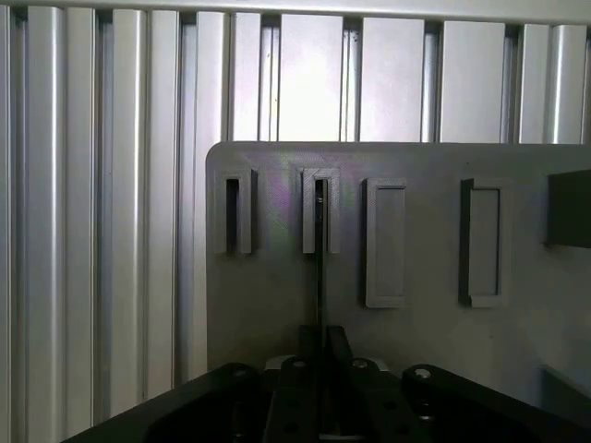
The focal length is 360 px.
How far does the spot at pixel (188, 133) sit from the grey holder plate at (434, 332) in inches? 6.0 in
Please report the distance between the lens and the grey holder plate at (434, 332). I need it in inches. 6.8 in
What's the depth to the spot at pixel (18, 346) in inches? 7.0 in
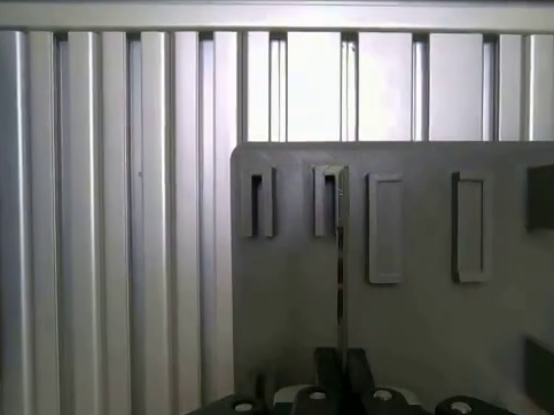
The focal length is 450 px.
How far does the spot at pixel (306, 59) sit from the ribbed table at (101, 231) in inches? 5.8 in
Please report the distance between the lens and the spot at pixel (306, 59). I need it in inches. 9.9 in
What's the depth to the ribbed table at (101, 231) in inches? 10.1 in
